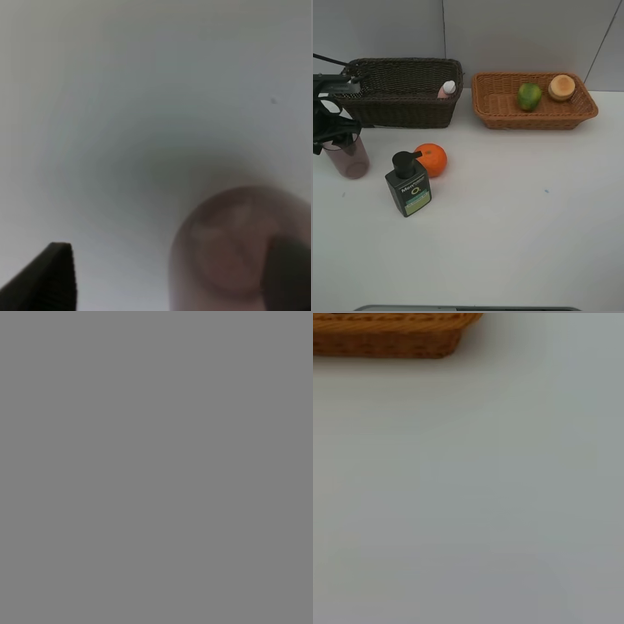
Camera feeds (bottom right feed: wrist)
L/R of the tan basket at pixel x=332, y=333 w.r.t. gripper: left
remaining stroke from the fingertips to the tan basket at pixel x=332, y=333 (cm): 37.7
